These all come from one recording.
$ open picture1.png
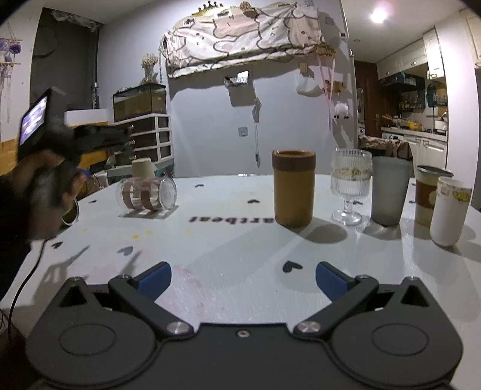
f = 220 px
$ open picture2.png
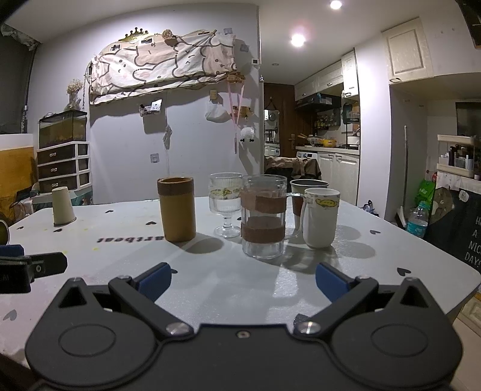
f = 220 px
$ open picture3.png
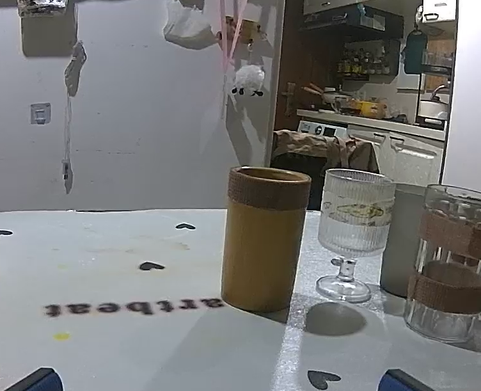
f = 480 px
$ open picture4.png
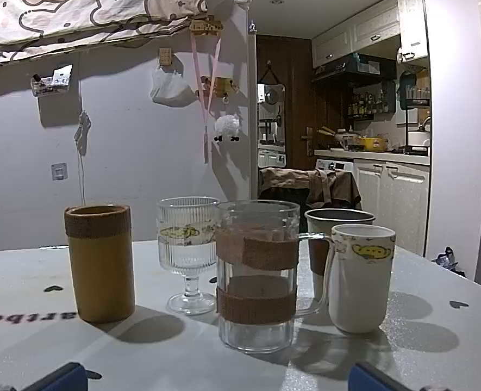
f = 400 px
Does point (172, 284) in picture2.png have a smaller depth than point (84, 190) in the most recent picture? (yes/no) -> yes
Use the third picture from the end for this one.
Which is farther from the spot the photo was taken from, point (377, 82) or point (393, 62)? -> point (377, 82)
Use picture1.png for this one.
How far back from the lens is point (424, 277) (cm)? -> 19.6
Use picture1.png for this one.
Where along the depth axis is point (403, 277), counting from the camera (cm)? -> 20.5
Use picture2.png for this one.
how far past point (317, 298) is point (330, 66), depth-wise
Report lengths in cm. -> 180.2
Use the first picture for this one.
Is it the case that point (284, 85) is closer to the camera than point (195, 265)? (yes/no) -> no
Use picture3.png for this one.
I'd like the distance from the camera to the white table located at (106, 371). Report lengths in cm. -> 28.9
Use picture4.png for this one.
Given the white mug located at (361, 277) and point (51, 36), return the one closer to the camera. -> white mug located at (361, 277)
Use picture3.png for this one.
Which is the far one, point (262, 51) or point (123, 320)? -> point (262, 51)
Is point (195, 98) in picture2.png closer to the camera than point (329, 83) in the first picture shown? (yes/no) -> no
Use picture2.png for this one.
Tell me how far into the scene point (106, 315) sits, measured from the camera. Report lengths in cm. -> 5.3
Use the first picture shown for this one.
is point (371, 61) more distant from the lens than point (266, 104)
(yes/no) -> yes
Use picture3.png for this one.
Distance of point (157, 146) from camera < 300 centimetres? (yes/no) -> yes
